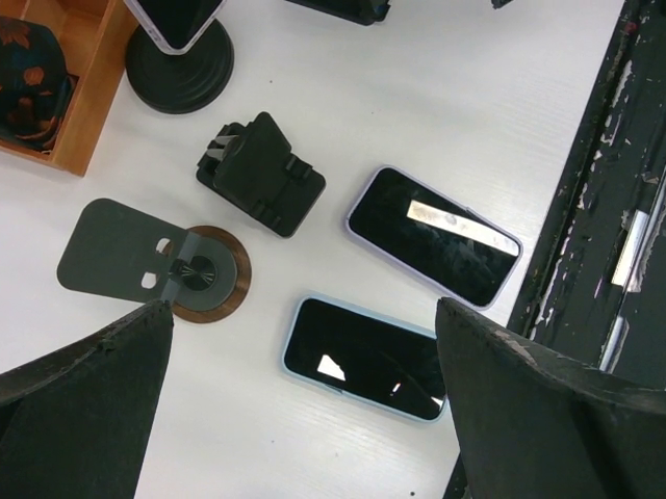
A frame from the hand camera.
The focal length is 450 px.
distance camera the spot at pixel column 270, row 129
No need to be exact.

It's roughly 14 inches from the lens.

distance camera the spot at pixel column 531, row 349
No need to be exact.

It's roughly 4 inches from the lens.

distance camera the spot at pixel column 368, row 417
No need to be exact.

It's roughly 16 inches from the lens.

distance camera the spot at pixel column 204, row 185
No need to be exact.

It's roughly 17 inches from the lens.

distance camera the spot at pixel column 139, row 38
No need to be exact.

It's roughly 18 inches from the lens.

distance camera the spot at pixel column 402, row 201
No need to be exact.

It's roughly 16 inches from the lens.

